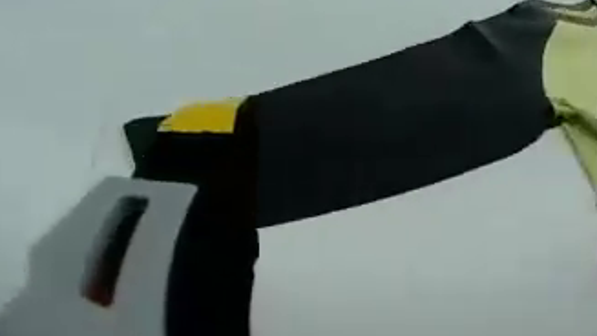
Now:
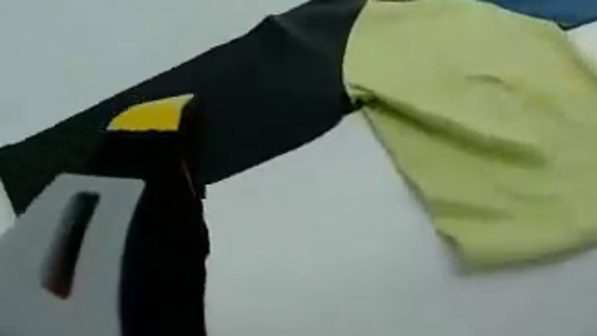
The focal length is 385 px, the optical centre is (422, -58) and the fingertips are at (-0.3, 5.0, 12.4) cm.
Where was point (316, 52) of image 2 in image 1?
[517, 63]
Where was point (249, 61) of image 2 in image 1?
[450, 64]
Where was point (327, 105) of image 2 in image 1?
[530, 117]
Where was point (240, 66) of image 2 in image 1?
[441, 68]
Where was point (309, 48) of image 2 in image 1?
[510, 59]
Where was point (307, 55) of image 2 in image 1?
[508, 66]
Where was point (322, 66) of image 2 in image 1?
[524, 78]
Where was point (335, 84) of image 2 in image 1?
[538, 98]
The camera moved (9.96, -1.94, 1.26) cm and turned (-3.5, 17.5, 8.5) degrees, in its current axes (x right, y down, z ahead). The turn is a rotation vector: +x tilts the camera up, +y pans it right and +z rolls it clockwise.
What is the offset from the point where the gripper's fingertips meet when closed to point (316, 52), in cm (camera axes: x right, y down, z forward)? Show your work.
Match in image 1: (517, 63)
Lens distortion: too large to triangulate
Depth ≈ 36.1 cm
Right of the camera ≈ -10.5 cm
Down from the camera ≈ 10.8 cm
From the fingertips = (right, down, depth) − fingertips = (-10.5, 10.8, 36.1) − (-0.3, 5.0, 12.4) = (-10.2, 5.8, 23.7) cm
Would the fingertips close on that exact spot? no
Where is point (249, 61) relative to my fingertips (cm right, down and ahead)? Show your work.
Match in image 1: (450, 64)
Lens distortion: too large to triangulate
Depth ≈ 32.4 cm
Right of the camera ≈ -16.3 cm
Down from the camera ≈ 11.1 cm
From the fingertips = (right, down, depth) − fingertips = (-16.3, 11.1, 32.4) − (-0.3, 5.0, 12.4) = (-16.0, 6.1, 20.0) cm
Would the fingertips close on that exact spot? no
